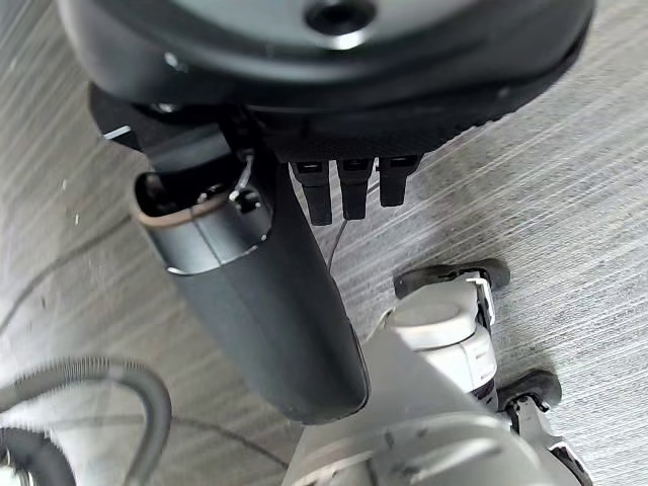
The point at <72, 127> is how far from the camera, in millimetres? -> Around 903 millimetres.
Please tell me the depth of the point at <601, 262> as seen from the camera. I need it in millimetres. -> Close to 493 millimetres.
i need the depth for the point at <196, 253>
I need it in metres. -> Estimated at 0.067 metres.
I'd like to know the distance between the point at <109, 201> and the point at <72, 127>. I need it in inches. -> Close to 10.4 inches.
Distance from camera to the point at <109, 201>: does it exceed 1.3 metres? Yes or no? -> No
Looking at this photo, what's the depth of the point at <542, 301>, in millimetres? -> Its depth is about 529 millimetres.
